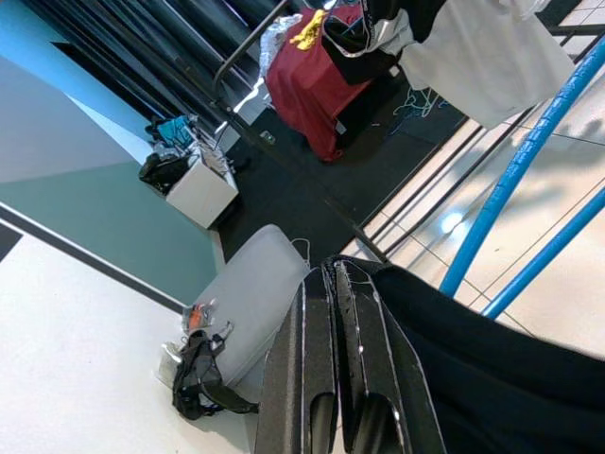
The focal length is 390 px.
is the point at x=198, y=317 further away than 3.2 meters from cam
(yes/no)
no
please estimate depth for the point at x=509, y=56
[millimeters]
1030 millimeters
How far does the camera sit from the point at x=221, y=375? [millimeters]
1139 millimeters
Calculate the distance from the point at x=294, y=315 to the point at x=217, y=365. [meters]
1.181 meters
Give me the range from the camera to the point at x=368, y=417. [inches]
2.5 inches
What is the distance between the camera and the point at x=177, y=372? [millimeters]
1197 millimeters
